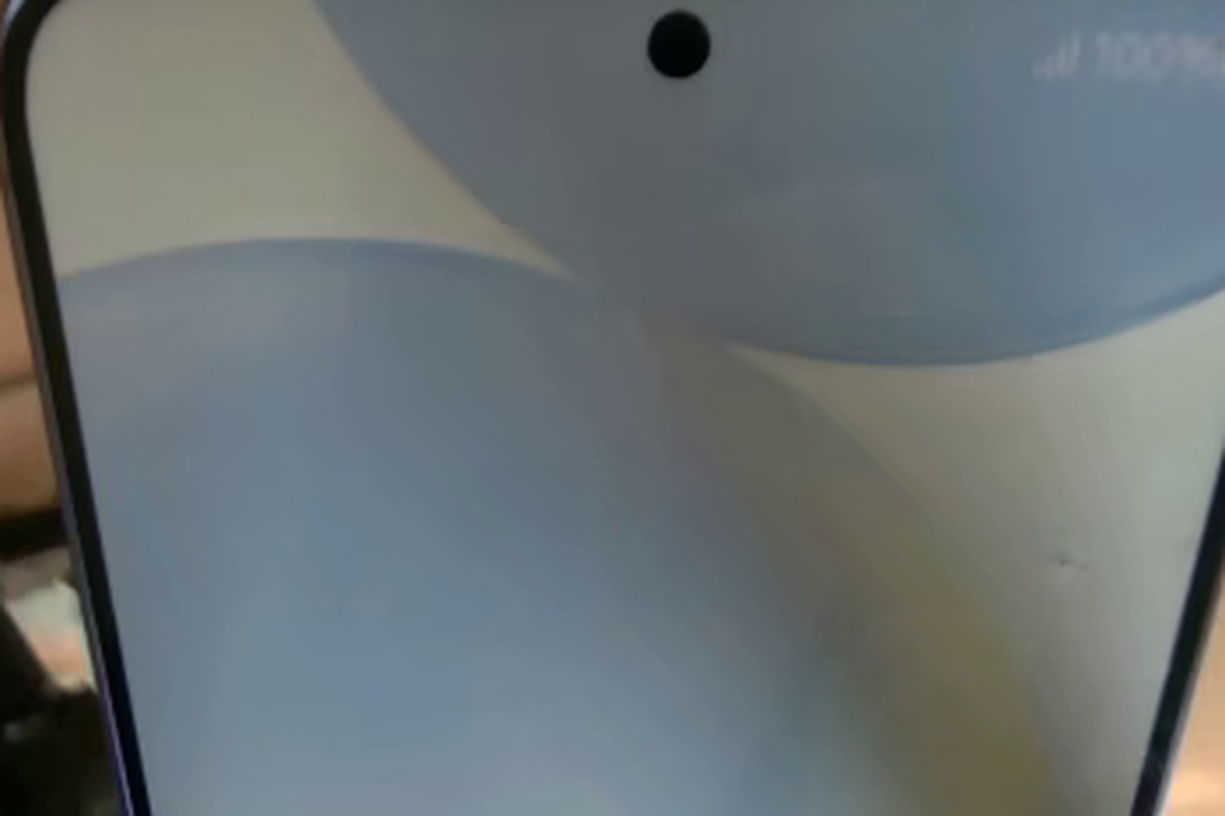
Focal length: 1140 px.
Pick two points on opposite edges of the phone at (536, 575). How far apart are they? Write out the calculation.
Actual size ~ 7.4 cm
Edge pixels: (80, 574), (1214, 577)
Size in pixels = sqrt((1214 - 80)**2 + (577 - 574)**2) = 1134 px
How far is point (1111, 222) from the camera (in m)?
0.066
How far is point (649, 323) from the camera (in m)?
0.068
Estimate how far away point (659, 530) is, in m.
0.073
